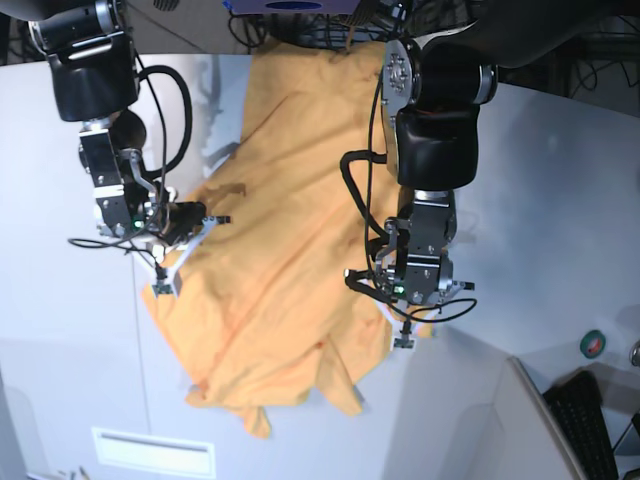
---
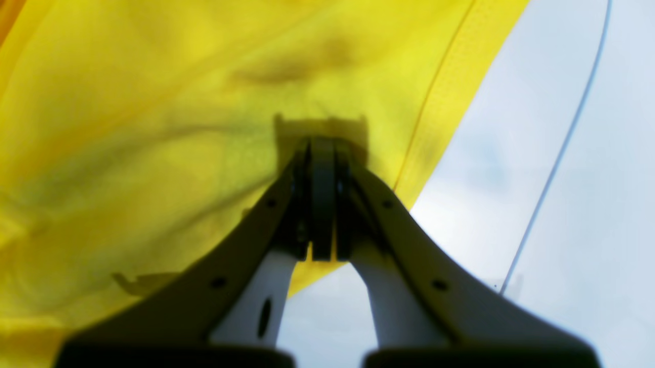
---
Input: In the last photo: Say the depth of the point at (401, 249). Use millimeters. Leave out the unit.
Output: 67
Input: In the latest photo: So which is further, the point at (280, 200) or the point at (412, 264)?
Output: point at (280, 200)
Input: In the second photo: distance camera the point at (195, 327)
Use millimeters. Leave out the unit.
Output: 49
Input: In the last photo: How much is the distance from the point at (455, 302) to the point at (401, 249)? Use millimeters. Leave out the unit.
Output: 16
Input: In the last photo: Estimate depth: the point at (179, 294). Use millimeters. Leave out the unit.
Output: 56
